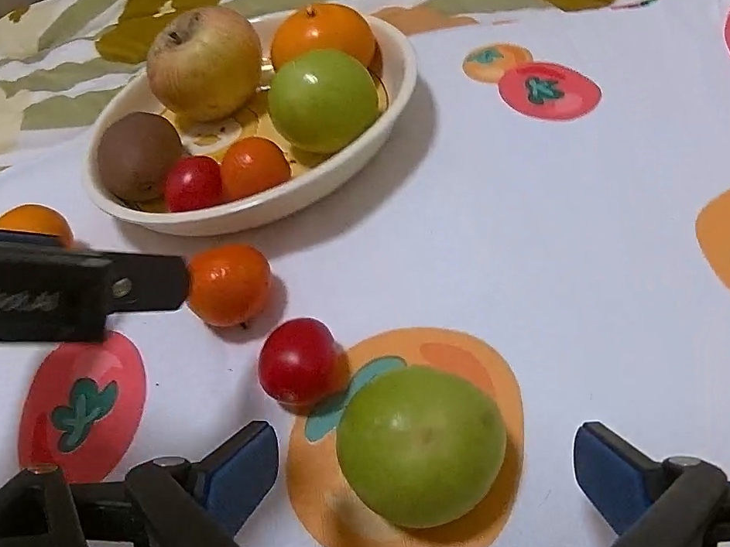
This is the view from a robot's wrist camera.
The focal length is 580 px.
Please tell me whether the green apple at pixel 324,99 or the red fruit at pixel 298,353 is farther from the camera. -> The green apple
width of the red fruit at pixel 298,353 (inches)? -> Approximately 1.1 inches
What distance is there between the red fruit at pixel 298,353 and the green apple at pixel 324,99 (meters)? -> Approximately 0.128 meters
